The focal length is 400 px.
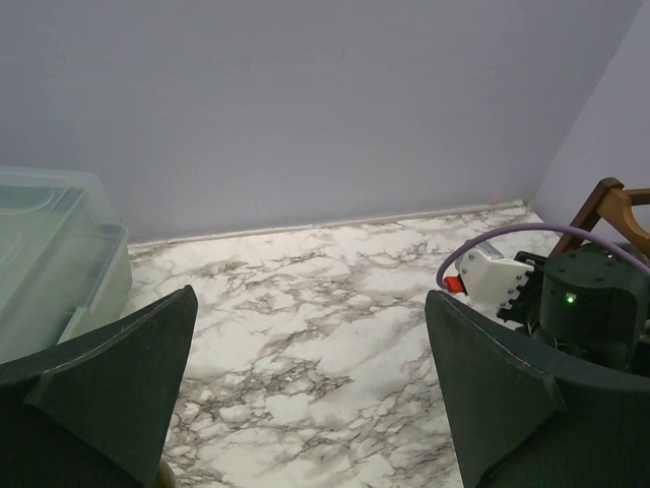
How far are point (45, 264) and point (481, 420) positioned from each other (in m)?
0.455

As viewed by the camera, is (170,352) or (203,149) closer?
(170,352)

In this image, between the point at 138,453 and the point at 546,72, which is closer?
the point at 138,453

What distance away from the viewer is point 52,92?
523mm

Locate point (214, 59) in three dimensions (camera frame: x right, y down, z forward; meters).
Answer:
(-0.159, -0.265, 0.553)

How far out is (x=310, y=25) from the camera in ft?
1.832

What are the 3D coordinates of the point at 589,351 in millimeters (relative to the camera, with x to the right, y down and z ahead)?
(215, 84, 323)

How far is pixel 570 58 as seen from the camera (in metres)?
0.723

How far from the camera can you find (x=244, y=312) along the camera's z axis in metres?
0.628

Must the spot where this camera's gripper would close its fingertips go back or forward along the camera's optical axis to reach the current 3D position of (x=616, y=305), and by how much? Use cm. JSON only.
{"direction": "forward", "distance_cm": 14.7}

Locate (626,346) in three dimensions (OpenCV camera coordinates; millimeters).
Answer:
(231, 75, 305)

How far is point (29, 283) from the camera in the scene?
386 millimetres

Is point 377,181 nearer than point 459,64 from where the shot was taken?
No

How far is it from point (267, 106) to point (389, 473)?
1.778 ft

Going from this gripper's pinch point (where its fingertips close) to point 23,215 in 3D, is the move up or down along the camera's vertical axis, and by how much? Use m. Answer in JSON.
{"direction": "up", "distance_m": 0.056}

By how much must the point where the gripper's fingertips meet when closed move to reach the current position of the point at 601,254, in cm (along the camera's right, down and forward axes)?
(26.1, -1.4, 21.7)

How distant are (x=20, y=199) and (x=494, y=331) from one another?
1.745 feet

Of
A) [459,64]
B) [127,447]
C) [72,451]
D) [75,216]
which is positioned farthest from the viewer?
[459,64]

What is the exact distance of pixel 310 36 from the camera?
56.8 centimetres

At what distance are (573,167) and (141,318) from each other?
96.9 cm

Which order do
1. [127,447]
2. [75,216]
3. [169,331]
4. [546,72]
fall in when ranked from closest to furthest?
1. [127,447]
2. [169,331]
3. [75,216]
4. [546,72]

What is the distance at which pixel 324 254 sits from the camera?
0.745 m

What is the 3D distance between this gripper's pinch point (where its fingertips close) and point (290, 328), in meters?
0.480

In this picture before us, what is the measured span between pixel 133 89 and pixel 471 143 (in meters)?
0.610

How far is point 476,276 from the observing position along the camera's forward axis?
16.93 inches

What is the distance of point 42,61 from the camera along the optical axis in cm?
49.6
